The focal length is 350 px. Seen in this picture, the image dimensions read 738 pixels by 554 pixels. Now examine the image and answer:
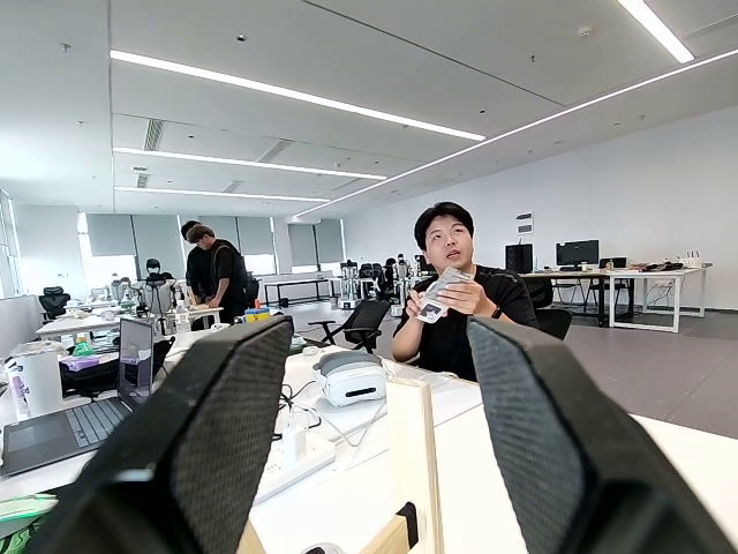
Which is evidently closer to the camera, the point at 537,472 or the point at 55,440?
the point at 537,472

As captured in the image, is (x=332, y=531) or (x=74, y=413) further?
(x=74, y=413)

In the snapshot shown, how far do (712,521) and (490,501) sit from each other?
0.50 meters

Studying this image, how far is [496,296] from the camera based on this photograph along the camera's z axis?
1.05m

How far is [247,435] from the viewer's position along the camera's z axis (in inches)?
2.88

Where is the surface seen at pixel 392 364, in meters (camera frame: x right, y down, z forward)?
(0.052, 0.197, 1.116)

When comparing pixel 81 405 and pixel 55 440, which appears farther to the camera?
pixel 81 405

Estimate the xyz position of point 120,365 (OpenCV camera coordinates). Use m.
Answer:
(-0.720, 0.175, 0.984)

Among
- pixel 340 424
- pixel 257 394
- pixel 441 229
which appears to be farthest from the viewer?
pixel 441 229

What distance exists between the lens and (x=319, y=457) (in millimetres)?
579

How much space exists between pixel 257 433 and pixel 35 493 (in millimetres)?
782

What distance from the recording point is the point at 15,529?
0.47 metres

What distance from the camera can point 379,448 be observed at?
2.047ft

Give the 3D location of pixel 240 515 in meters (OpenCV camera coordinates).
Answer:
(-0.028, 0.043, 0.071)

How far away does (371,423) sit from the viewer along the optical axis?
72.3cm

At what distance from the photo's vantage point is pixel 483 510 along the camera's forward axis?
45.3 centimetres

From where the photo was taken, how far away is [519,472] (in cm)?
7.1

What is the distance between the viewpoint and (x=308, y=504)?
493 mm

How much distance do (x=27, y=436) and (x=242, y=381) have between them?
1.07 metres

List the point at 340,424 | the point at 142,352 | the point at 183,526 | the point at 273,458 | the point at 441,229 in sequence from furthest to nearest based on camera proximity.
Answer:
the point at 441,229, the point at 142,352, the point at 340,424, the point at 273,458, the point at 183,526

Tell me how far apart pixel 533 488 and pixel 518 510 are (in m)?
0.01

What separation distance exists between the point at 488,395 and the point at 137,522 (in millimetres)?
72

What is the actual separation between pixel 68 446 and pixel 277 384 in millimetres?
916
